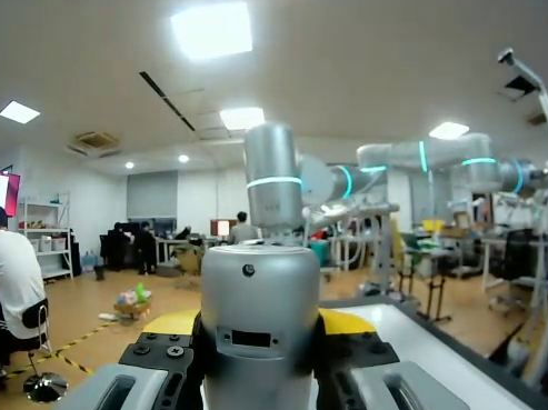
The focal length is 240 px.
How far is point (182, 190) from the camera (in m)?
5.306
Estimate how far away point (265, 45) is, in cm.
174.9
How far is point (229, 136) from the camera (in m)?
3.961
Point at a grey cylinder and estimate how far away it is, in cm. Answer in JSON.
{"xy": [271, 158], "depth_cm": 39.5}
